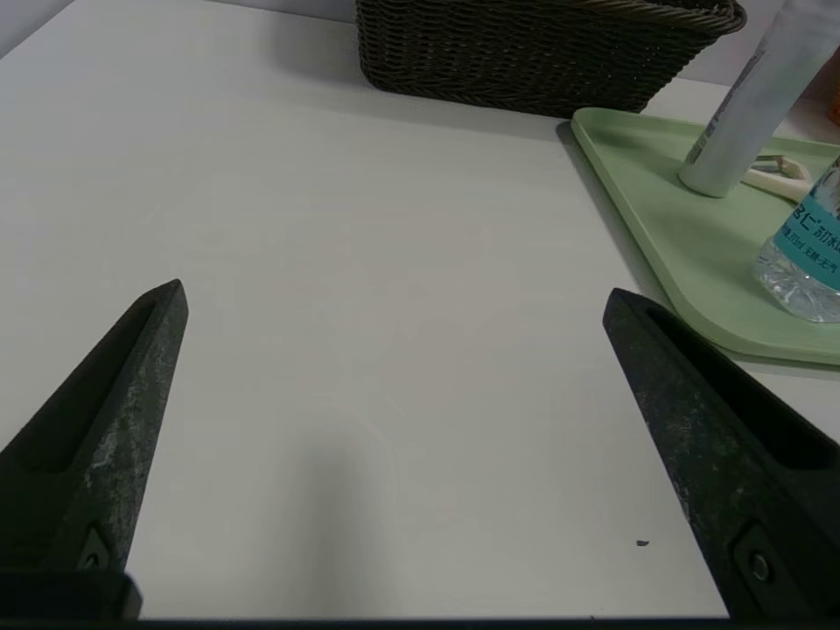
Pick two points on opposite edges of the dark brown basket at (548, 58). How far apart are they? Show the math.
True size ~ 24.5 cm
Opposite edges: (360, 58), (692, 58)
Size in the image = 692 - 360 = 332 px
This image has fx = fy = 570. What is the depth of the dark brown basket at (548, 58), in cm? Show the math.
Depth = focal length * true size / size in the image = 570 * 24.5 / 332 = 42.1 cm
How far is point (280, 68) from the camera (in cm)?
45.9
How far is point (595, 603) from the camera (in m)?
0.18
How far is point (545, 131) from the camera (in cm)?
44.0
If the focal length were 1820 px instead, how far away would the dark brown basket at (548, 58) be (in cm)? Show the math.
Depth = focal length * true size / size in the image = 1820 * 24.5 / 332 = 134.3 cm
